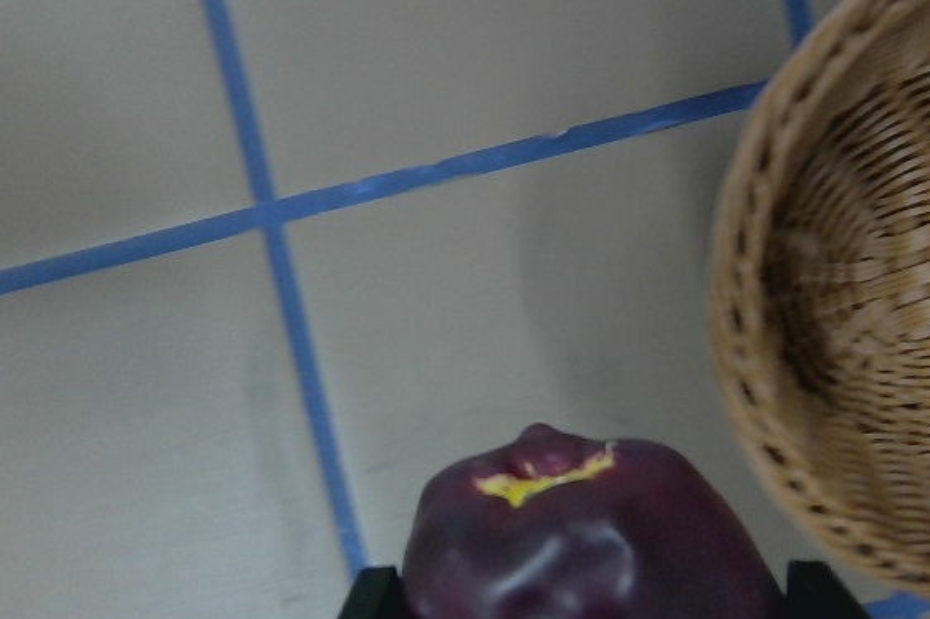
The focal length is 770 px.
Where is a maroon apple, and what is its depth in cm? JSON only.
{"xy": [583, 580], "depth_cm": 13.2}
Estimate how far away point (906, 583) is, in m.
0.27
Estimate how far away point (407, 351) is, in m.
0.33
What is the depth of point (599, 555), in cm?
13.4
